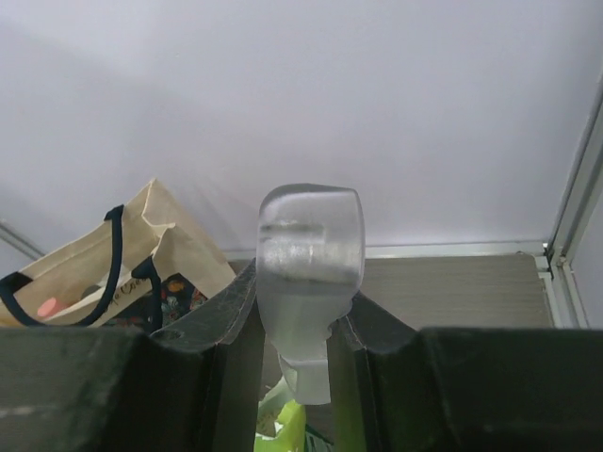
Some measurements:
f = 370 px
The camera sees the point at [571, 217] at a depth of 523 mm.
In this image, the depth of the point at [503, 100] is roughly 436 mm.
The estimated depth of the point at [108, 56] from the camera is 489 mm.
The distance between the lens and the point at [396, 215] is 627 mm.
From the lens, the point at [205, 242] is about 652 mm away.
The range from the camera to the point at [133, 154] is 630 mm.
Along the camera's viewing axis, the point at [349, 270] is 77 mm out.
